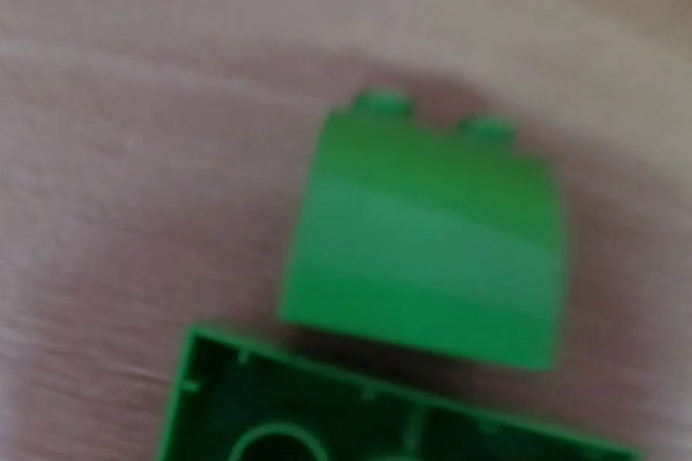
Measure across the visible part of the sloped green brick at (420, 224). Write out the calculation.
Real size ≈ 3.1 cm
Edge pixels: (303, 201), (566, 254)
Size in the image = √((566 − 303)² + (254 − 201)²) = 268 px
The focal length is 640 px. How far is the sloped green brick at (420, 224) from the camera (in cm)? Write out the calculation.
Depth = focal length × real size / size in the image = 640 × 3.1 / 268 = 7.4 cm
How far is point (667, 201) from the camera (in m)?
0.10
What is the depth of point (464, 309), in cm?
7.0
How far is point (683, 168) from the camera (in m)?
0.10
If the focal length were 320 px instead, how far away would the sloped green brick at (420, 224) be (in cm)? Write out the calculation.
Depth = focal length × real size / size in the image = 320 × 3.1 / 268 = 3.7 cm
